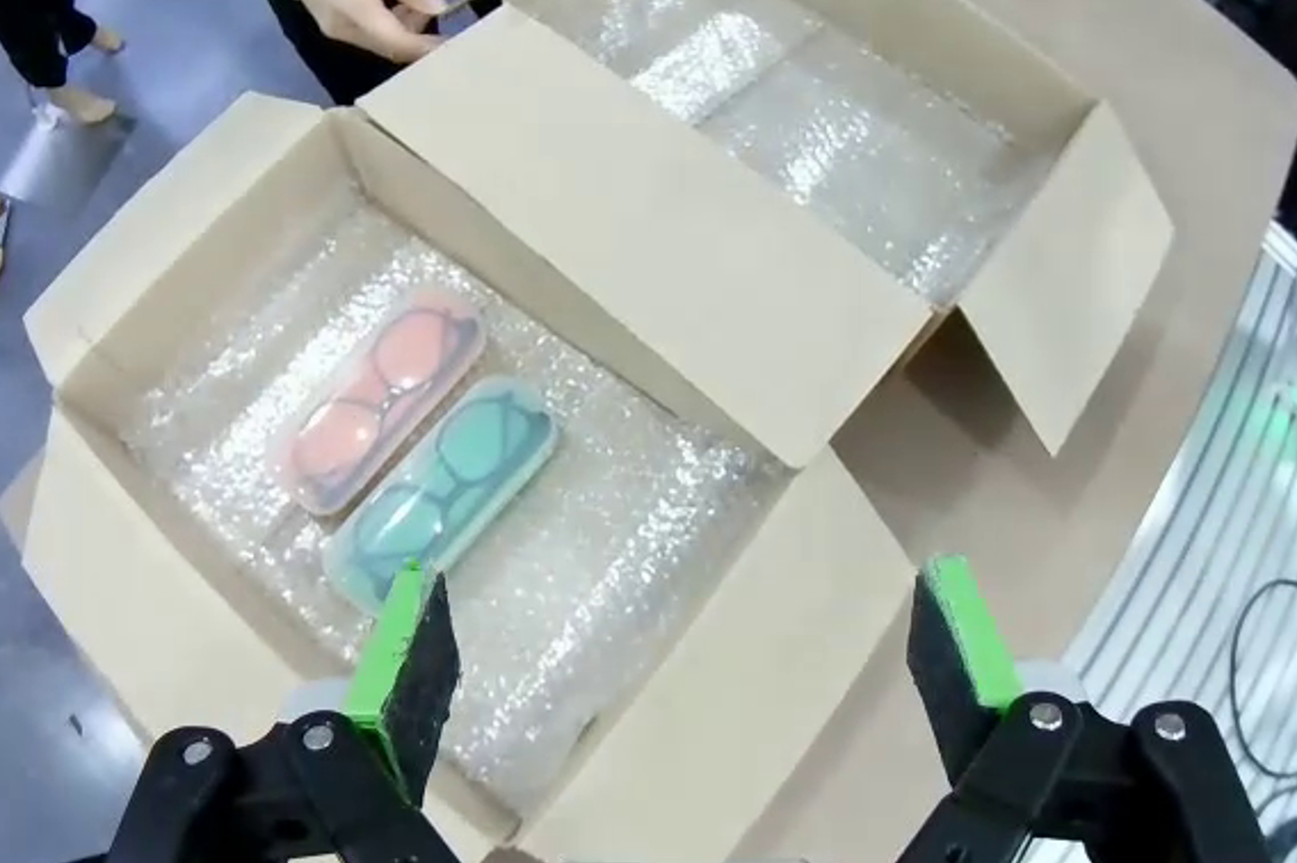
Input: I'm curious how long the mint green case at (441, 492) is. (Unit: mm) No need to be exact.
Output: 163 mm.
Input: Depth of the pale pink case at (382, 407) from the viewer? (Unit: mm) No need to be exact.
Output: 506 mm.
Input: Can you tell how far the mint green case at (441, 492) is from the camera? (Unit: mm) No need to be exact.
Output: 450 mm.
